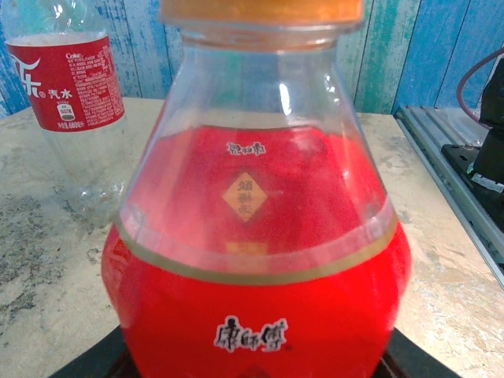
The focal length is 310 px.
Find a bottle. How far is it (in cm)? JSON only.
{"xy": [58, 42], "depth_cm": 21.2}
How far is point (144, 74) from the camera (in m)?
0.695
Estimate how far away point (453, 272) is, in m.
0.266
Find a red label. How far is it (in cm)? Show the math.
Pixel: (71, 83)
Edge pixels: (59, 46), (77, 130)
Size in the image = √((77 − 59)² + (130 − 46)²) = 86 px
Actual size ≈ 6.2 cm
Distance from the camera = focal length × actual size / size in the image = 310 × 6.2 / 86 = 22.3 cm
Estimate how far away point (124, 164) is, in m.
0.309
